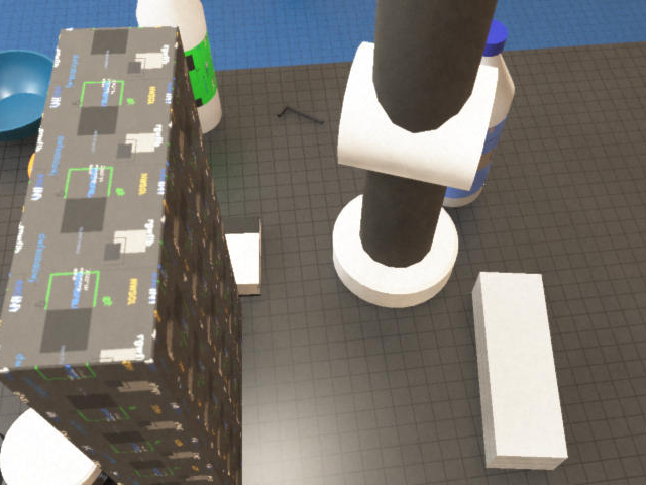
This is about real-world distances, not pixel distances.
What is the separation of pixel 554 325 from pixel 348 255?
0.200 m

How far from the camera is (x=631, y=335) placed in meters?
0.603

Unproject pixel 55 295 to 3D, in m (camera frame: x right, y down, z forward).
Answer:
(-0.103, 0.020, 0.263)

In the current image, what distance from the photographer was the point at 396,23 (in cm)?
37.0

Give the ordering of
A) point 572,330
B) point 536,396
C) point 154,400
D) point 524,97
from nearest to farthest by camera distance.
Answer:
point 154,400 → point 536,396 → point 572,330 → point 524,97

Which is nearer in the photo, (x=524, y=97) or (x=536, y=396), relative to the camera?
(x=536, y=396)

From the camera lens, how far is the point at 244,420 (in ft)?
1.849

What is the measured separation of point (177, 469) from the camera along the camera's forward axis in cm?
38.2

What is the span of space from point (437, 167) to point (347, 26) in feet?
5.359

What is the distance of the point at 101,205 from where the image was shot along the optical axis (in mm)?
285

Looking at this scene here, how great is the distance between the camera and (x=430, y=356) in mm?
593

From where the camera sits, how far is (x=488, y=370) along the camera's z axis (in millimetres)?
549

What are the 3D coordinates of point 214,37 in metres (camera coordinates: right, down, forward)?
(-0.312, -0.588, 1.951)

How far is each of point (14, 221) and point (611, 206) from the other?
23.48 inches

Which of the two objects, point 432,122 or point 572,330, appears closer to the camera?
point 432,122

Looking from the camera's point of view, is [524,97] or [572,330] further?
[524,97]

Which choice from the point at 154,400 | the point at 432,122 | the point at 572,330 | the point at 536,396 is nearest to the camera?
the point at 154,400

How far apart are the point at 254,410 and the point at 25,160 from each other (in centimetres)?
36.5

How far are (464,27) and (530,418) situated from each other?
315mm

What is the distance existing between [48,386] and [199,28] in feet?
1.450

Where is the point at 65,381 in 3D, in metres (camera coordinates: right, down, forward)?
(-0.098, 0.053, 0.260)

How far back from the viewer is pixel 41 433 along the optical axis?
0.414 m

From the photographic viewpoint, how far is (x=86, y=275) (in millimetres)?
268
